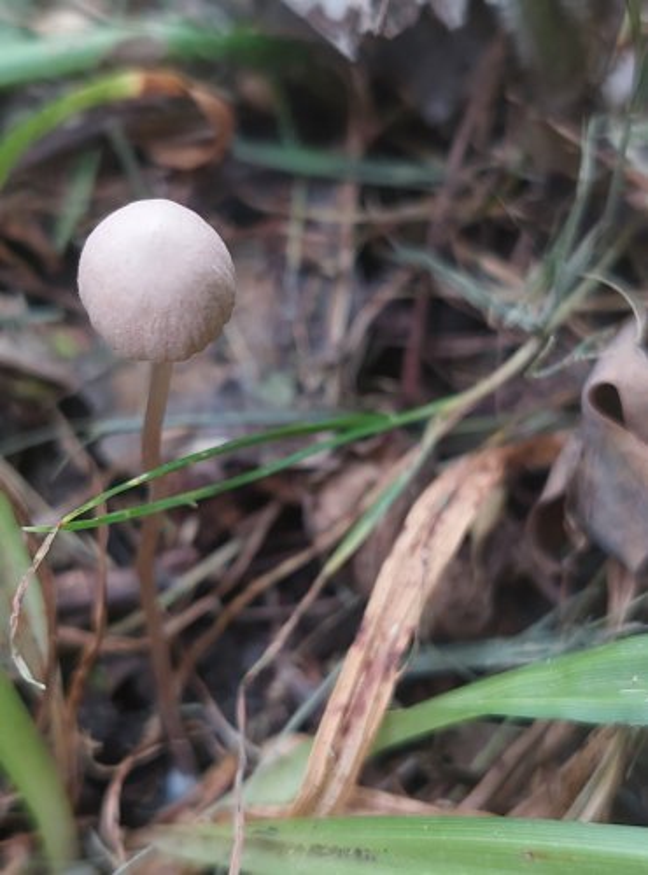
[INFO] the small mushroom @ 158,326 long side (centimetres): 4.7
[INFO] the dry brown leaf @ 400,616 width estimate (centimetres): 0.5
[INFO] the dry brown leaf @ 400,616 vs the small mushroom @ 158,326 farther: dry brown leaf
